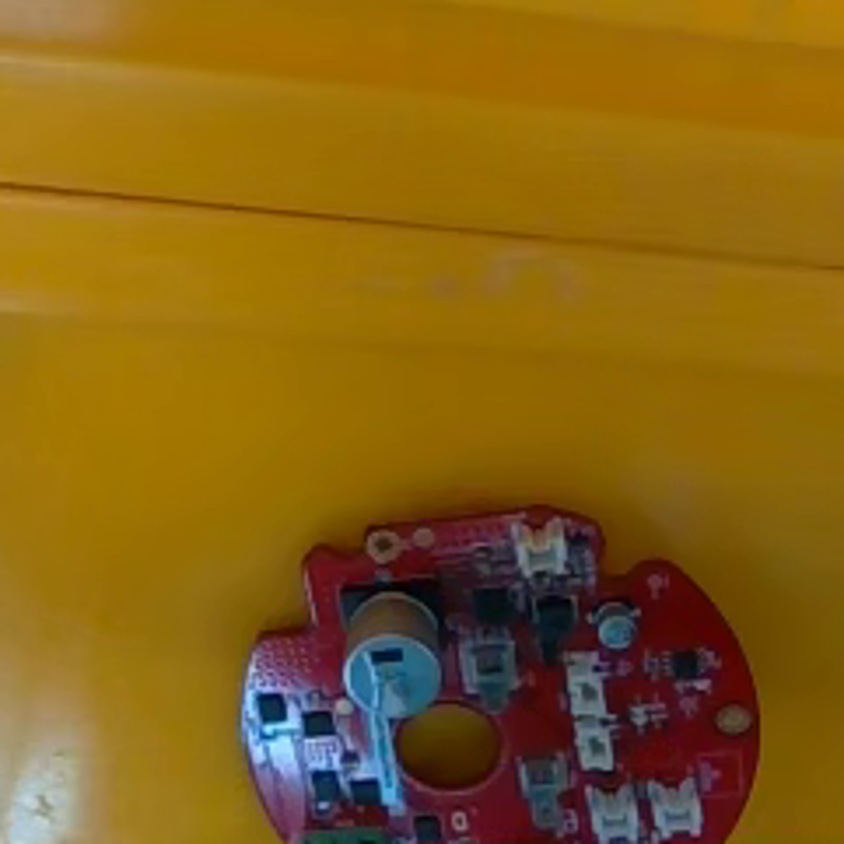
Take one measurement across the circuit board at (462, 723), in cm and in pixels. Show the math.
Physical size ≈ 9.2 cm
Edge pixels: (242, 719), (757, 730)
Size in the image = √((757 - 242)² + (730 - 719)²) = 515 px
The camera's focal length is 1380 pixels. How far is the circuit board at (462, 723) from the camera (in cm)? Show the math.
Depth = focal length · physical size / size in the image = 1380 · 9.2 / 515 = 24.7 cm
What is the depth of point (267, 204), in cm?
15.9
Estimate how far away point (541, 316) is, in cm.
16.4
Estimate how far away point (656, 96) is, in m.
0.18
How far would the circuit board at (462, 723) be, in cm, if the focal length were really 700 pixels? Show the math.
Depth = focal length · physical size / size in the image = 700 · 9.2 / 515 = 12.5 cm
